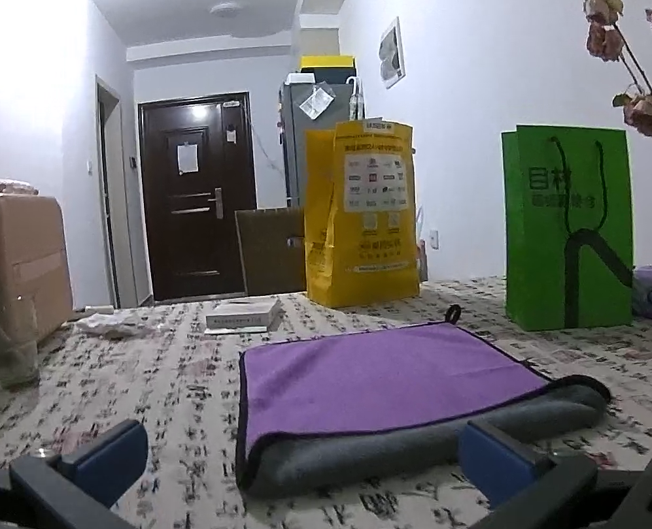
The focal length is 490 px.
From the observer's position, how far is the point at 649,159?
3.019 feet

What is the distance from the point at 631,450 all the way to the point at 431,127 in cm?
212.8

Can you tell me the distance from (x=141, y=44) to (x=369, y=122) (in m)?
4.636

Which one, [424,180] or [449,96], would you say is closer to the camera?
[449,96]

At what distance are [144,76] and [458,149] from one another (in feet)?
13.236

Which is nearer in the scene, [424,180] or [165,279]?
[424,180]

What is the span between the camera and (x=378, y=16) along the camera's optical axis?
278.1 cm

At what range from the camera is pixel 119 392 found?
470 millimetres

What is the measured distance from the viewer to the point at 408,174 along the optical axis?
0.842 metres

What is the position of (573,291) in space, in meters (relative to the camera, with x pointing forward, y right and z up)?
(0.601, 0.336, -0.031)

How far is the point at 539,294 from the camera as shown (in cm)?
60.9

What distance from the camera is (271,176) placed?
498.4 cm

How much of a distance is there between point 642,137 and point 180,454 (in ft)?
3.684

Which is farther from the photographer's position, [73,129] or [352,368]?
[73,129]

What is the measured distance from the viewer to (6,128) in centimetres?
259.2

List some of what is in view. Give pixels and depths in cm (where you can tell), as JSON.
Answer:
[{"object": "yellow bag", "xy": [362, 215], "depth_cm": 79.9}, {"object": "small white box", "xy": [242, 318], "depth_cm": 71.4}, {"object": "patterned tablecloth", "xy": [151, 392], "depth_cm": 47.5}, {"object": "clear cup", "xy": [3, 343]}, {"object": "grey underside", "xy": [373, 458], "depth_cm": 30.2}, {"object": "green bag", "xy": [565, 228], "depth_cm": 59.5}]

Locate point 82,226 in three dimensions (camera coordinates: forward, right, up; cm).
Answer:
(307.9, -167.6, 28.5)

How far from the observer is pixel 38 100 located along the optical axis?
2.636 meters
